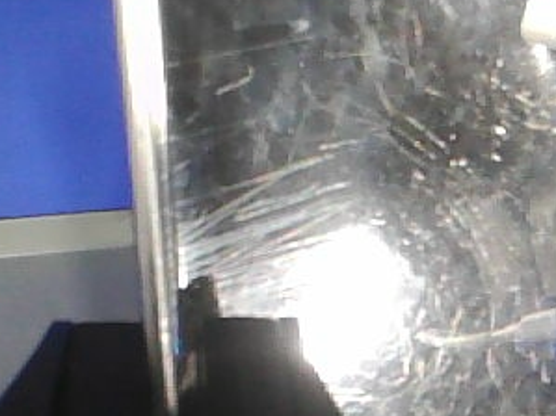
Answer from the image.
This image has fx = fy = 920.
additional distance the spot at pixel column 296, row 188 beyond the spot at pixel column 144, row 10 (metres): 0.022
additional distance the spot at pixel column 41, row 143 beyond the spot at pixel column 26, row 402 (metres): 0.335
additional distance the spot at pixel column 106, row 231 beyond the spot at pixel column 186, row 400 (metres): 0.344
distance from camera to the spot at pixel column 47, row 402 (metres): 0.089
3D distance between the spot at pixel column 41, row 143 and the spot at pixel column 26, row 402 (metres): 0.349
